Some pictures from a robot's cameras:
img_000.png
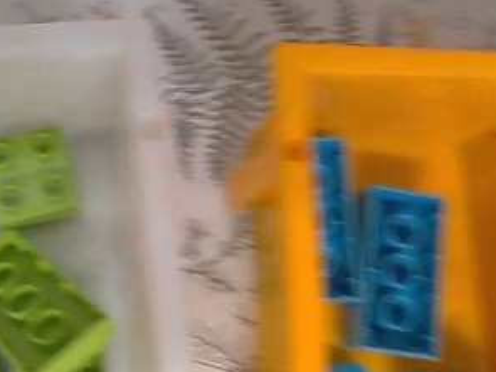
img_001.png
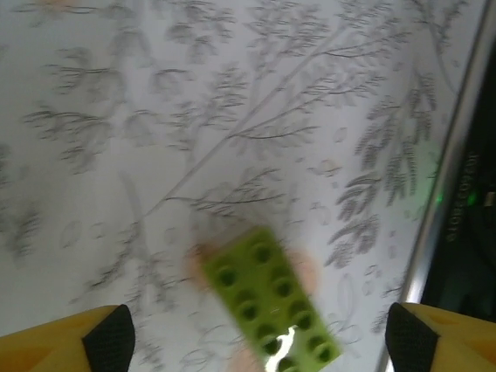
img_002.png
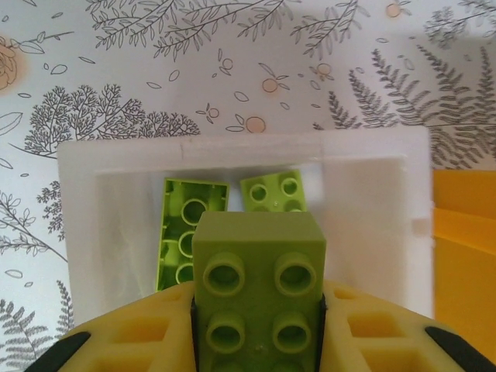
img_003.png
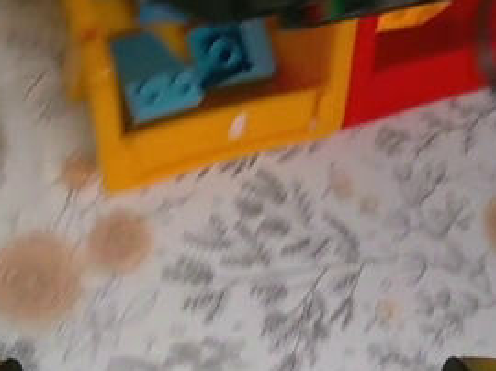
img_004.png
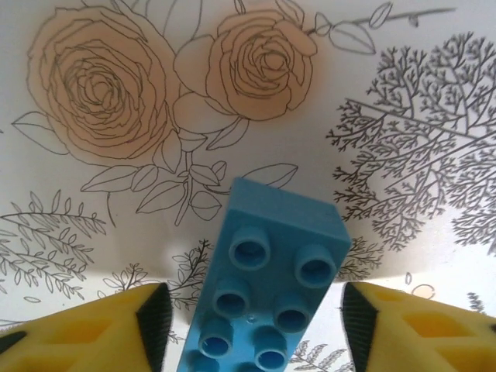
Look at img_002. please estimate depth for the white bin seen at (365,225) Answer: 5 inches
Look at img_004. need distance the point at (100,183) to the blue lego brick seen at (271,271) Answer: 2 inches
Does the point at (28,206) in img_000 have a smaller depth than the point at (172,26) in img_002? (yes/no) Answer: No
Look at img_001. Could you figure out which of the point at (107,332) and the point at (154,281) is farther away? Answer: The point at (154,281)
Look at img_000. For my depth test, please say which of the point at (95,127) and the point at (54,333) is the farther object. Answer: The point at (95,127)
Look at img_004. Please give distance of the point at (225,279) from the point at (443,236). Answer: 3 inches
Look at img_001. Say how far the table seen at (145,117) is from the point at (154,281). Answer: 3 inches
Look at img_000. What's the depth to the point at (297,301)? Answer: 8 inches
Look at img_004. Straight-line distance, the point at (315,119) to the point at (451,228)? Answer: 2 inches
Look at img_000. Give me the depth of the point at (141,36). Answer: 8 inches
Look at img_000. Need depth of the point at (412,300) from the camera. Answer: 10 inches
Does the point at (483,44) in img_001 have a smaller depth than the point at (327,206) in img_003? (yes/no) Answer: Yes
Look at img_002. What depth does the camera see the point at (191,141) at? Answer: 4 inches
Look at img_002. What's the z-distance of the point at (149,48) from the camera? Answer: 6 inches
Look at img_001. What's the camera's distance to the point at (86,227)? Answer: 6 inches
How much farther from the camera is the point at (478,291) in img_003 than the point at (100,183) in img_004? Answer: 12 inches
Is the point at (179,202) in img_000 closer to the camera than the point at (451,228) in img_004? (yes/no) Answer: No
